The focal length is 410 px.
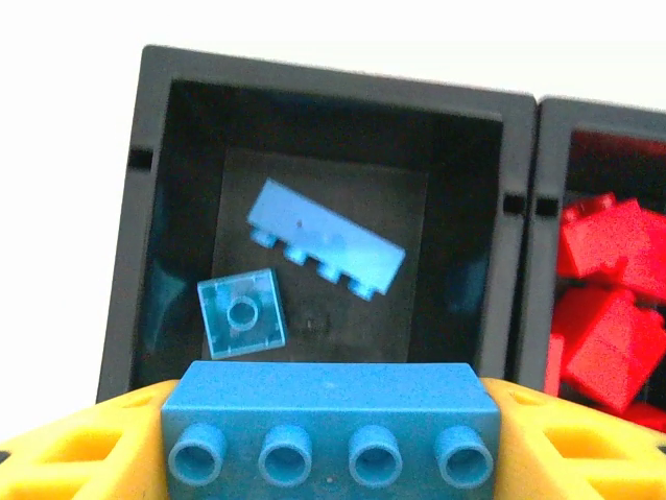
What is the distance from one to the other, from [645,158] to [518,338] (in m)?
0.083

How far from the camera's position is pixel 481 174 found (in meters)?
0.138

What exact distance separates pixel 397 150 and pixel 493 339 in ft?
0.280

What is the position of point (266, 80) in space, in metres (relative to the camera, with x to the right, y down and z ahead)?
(-0.020, -0.051, 0.123)

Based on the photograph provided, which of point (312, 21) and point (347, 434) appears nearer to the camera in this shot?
point (347, 434)

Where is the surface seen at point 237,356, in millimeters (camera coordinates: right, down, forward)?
(-45, 50, 193)

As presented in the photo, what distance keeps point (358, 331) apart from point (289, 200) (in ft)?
0.240

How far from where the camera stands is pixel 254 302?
172 millimetres

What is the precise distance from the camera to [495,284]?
124mm

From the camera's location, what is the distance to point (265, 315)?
17.9 centimetres

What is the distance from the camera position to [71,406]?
19.4 cm

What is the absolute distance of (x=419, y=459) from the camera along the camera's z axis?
2.83 inches

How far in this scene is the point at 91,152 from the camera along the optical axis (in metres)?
0.194

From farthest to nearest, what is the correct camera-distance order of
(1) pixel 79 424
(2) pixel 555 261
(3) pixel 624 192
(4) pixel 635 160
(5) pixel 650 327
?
1. (3) pixel 624 192
2. (5) pixel 650 327
3. (4) pixel 635 160
4. (2) pixel 555 261
5. (1) pixel 79 424

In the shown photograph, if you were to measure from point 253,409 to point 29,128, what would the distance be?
200 mm

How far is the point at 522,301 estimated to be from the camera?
125 mm

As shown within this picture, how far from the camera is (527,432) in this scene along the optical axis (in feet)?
0.220

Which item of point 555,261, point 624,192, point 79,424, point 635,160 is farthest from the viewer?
point 624,192

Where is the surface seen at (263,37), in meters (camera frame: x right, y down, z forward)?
(-0.034, -0.104, 0.199)

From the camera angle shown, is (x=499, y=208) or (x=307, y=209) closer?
(x=499, y=208)

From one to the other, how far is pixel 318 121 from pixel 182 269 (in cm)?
7.4

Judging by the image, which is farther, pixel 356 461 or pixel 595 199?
pixel 595 199

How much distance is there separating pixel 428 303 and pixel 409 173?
63mm
